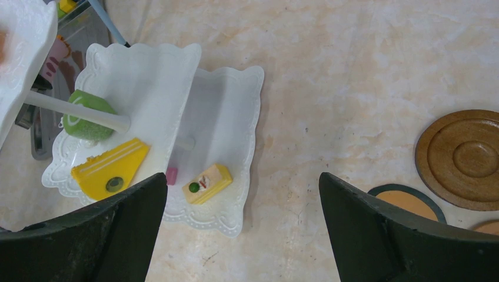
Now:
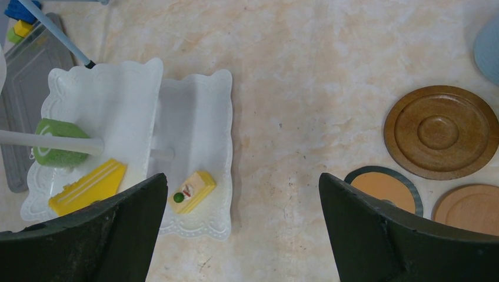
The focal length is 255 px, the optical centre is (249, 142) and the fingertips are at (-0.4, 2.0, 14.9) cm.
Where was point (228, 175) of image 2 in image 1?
[246, 172]
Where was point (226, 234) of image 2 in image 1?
[236, 231]
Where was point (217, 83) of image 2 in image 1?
[248, 79]
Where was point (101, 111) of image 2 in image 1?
[132, 90]
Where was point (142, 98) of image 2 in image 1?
[175, 82]
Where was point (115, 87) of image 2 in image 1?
[149, 69]
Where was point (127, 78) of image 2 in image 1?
[162, 61]
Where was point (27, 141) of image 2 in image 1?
[61, 108]
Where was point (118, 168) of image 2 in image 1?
[141, 148]
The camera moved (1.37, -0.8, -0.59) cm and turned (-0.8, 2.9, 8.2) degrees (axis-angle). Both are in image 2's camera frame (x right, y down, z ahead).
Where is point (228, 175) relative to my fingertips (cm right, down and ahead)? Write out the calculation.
Same point in image 1: (246, 172)
Lens distortion: small
Without the rotation = (246, 172) rotated by (0.8, -2.9, -8.2) degrees = (237, 169)
Disparity in x = 237 − 228 = 9 px, too small to triangulate
Depth ≈ 36.0 cm
Right of the camera = (x − centre x) × depth ÷ focal length = (228 − 249) × 36.0 ÷ 255 = -3.0 cm
Down from the camera = (y − centre y) × depth ÷ focal length = (175 − 142) × 36.0 ÷ 255 = 4.7 cm
Offset = (right, down, depth) − fingertips = (-3.0, 4.7, 36.0) − (-0.4, 2.0, 14.9) = (-2.6, 2.7, 21.1) cm
Would closing now pinch that exact spot? no
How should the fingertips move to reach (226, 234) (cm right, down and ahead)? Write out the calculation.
Same point in image 1: (236, 231)
Lens distortion: small
Without the rotation = (236, 231) rotated by (0.8, -2.9, -8.2) degrees = (236, 229)
Disparity in x = 236 − 226 = 10 px
Pixels from centre = 236 − 249 = -13 px
Depth = (focal length × move right − pixels from centre × move ahead) ÷ disparity = (255 × 1.37 − (-13) × (-0.59)) ÷ 10 = (349.35 − 7.67) ÷ 10 = 341.68 ÷ 10 = 34.2 cm
Right of the camera = (x − centre x) × depth ÷ focal length = (226 − 249) × 34.2 ÷ 255 = -3.1 cm
Down from the camera = (y − centre y) × depth ÷ focal length = (234 − 142) × 34.2 ÷ 255 = 12.3 cm
Offset = (right, down, depth) − fingertips = (-3.1, 12.3, 34.2) − (-0.4, 2.0, 14.9) = (-2.7, 10.3, 19.3) cm
Would closing now pinch that exact spot? no
